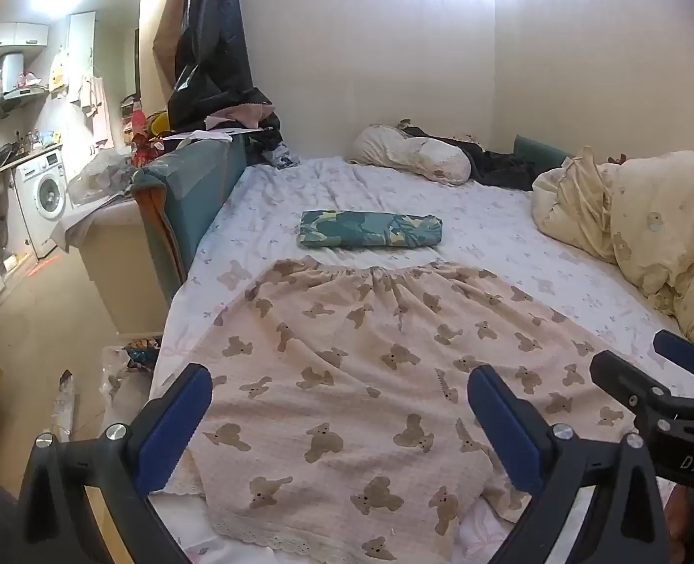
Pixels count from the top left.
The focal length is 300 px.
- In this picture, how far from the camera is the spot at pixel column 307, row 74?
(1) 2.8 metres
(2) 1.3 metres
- 2
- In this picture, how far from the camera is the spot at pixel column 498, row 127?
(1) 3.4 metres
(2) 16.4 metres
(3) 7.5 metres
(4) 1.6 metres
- 4
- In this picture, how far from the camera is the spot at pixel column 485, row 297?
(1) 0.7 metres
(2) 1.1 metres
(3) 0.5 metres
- 3
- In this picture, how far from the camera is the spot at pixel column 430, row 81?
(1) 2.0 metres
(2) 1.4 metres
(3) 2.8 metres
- 2
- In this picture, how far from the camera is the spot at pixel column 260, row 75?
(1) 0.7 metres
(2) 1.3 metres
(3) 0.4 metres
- 2
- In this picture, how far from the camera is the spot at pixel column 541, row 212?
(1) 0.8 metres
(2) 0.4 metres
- 1
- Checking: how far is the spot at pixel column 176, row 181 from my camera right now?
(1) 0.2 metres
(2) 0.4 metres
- 2
